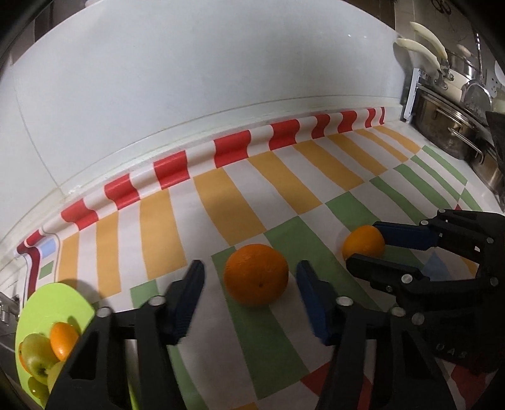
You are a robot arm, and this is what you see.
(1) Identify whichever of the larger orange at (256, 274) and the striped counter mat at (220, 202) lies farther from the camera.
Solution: striped counter mat
